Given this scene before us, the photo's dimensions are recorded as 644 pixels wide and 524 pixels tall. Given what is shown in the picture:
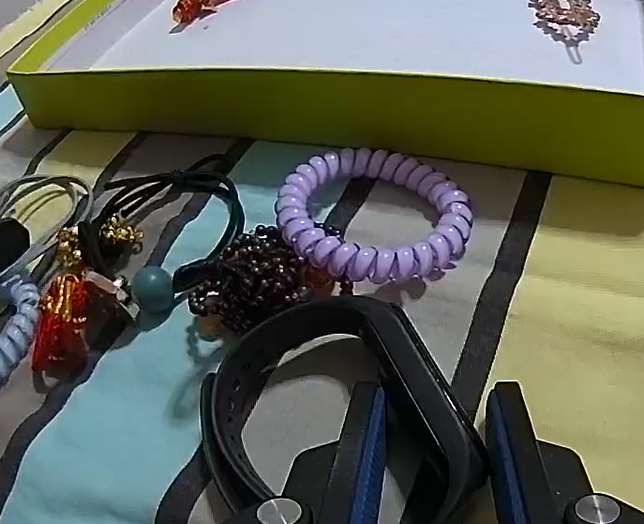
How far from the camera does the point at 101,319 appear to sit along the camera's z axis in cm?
16.5

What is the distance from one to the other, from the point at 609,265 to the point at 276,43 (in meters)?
0.17

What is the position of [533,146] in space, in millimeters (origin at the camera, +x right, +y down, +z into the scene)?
(61, -34, 157)

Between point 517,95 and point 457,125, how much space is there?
0.073ft

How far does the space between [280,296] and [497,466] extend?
0.07 m

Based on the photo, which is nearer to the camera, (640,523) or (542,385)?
(640,523)

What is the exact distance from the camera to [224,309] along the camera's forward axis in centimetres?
14.8

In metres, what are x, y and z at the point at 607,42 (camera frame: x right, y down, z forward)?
(0.112, -0.090, 0.199)

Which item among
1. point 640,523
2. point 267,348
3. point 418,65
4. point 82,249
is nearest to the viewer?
point 640,523

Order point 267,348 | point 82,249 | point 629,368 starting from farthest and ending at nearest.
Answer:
point 82,249 > point 267,348 > point 629,368

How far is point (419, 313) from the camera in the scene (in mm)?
144

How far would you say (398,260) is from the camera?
0.468 ft

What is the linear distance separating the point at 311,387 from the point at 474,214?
0.223ft

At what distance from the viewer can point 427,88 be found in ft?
0.51

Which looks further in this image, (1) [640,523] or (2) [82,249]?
(2) [82,249]

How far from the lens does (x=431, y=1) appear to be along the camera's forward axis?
24.2 cm

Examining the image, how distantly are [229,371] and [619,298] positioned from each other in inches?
3.84

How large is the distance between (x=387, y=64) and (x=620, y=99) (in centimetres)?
10.5

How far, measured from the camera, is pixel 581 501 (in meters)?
0.07

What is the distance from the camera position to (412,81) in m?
0.15

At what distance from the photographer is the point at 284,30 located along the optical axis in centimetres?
25.2

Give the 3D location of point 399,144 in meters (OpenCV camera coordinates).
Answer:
(0.024, -0.037, 0.178)

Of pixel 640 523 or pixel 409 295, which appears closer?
pixel 640 523
